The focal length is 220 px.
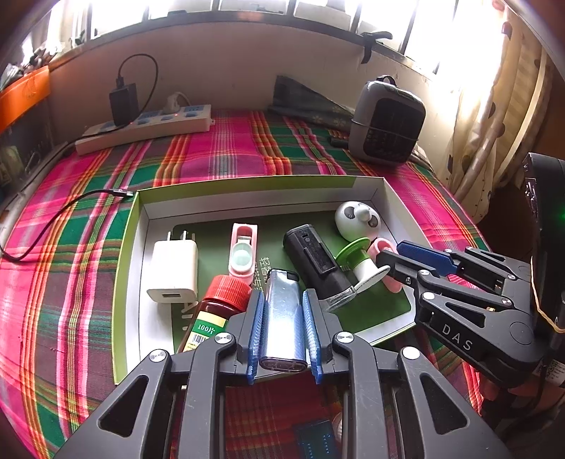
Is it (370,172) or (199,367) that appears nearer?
(199,367)

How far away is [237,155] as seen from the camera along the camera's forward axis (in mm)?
247

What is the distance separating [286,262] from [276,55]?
0.394 meters

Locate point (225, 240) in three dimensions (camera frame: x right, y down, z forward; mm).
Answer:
(-46, 0, 174)

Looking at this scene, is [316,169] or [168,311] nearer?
[168,311]

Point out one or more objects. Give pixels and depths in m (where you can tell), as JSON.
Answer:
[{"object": "green-and-white spool", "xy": [357, 256], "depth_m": 0.155}, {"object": "white charger", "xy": [173, 270], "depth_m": 0.127}, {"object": "power strip", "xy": [141, 127], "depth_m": 0.255}, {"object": "silver lighter", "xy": [283, 318], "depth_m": 0.102}, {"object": "black cable", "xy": [53, 219]}, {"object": "red-capped bottle", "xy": [215, 311], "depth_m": 0.107}]

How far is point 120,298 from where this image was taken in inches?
3.96

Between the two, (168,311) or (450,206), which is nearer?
(168,311)

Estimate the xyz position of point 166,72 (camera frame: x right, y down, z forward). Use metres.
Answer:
(-0.219, -0.317, 0.275)

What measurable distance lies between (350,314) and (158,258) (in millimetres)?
143

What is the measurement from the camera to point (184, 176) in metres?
0.216

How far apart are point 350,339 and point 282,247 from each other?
110mm

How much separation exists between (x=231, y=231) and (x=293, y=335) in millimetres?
113

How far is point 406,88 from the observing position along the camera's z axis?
0.377 meters

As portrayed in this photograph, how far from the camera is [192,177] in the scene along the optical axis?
0.218m

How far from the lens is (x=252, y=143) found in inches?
11.46

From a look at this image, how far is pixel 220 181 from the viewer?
0.552 feet

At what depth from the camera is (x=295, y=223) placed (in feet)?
0.646
